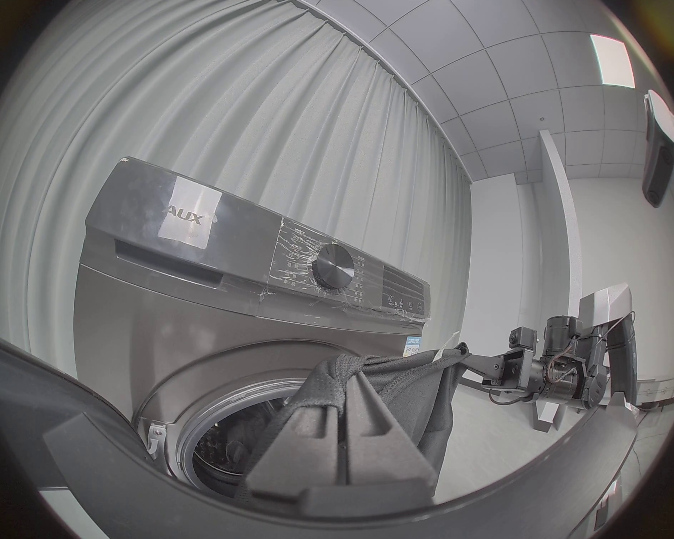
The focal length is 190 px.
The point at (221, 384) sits 0.18 meters from the camera.
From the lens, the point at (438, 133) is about 1.81 meters away.
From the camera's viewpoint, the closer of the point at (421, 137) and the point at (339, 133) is the point at (339, 133).
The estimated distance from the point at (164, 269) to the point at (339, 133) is 1.11 meters.
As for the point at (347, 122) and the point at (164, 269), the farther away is the point at (347, 122).
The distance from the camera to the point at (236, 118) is 0.59 meters.
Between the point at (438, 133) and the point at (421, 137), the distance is 0.68 meters.
